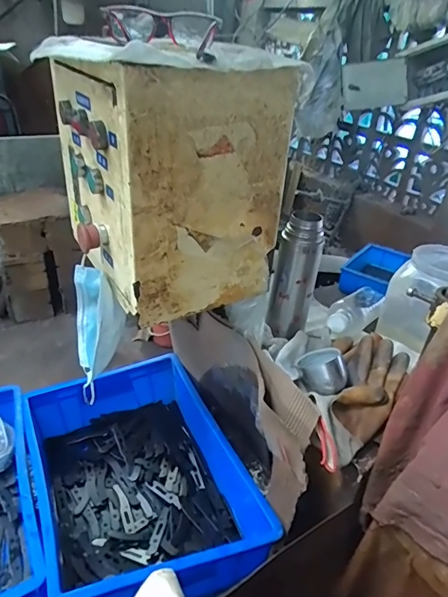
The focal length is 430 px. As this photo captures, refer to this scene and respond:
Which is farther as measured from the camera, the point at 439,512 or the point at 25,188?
the point at 25,188

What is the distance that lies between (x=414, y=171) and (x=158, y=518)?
2.568 meters

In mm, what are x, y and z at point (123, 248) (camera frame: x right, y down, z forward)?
(-115, -57, 497)

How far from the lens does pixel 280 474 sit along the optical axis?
600 mm

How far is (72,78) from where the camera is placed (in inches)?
19.65

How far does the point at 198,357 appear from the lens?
107.5cm

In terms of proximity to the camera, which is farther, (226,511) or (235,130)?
(226,511)

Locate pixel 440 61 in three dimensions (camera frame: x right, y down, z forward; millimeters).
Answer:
(1158, -1270, 2324)

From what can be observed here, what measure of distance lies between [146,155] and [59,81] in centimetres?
22.9

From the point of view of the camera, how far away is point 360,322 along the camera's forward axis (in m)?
0.749

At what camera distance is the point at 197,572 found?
1.853 ft

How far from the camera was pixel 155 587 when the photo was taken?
19.18 inches

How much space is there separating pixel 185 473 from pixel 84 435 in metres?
0.225

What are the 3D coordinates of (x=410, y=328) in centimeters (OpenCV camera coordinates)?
(33.5, 5.3, 79.0)

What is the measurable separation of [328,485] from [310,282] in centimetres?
29.1

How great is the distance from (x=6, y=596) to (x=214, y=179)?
0.531 m

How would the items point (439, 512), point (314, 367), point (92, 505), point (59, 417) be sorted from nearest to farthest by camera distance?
1. point (439, 512)
2. point (314, 367)
3. point (92, 505)
4. point (59, 417)

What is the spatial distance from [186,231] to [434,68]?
2504mm

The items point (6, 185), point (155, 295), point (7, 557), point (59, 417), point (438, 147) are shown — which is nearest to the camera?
point (155, 295)

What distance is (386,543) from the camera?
1.660ft

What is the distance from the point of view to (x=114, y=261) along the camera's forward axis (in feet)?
1.782

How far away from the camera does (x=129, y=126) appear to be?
39.8 centimetres

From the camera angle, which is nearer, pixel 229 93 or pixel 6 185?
pixel 229 93
